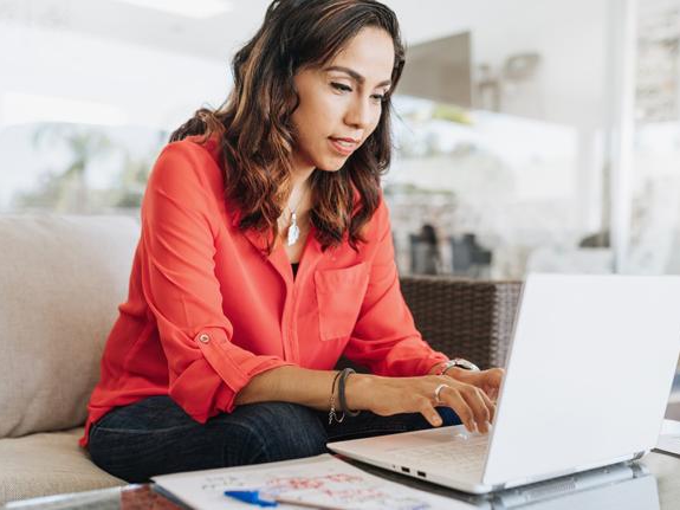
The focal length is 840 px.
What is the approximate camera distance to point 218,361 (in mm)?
1251

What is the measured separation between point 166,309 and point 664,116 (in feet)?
10.6

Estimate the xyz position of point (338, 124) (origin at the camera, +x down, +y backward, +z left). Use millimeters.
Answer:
(-226, -1454, 2)

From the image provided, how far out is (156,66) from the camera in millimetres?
2910

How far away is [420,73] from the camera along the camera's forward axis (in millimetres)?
4143

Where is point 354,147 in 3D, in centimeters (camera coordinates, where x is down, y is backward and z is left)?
(-19, -150, -3)

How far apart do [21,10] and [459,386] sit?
2.11 m

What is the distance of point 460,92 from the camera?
414 centimetres

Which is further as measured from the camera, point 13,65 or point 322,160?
point 13,65

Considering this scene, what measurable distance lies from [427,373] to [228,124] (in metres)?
0.60

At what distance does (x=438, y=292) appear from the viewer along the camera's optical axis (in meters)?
2.06

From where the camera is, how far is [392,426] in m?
1.37

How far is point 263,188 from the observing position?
1468mm

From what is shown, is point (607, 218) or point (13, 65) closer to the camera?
point (13, 65)

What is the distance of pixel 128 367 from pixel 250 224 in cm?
33

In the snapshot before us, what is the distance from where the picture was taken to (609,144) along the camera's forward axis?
3985 millimetres

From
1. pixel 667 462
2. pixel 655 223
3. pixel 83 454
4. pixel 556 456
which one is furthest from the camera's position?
pixel 655 223

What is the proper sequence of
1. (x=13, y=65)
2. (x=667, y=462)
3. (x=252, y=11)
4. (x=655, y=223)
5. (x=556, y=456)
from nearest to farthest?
(x=556, y=456) < (x=667, y=462) < (x=13, y=65) < (x=252, y=11) < (x=655, y=223)

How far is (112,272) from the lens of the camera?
1763 millimetres

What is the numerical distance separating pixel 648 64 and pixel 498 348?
255 cm

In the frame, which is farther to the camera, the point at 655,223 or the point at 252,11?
the point at 655,223

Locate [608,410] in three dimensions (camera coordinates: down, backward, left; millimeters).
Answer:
(188, -1019, -327)

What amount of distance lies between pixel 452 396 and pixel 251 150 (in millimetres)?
610
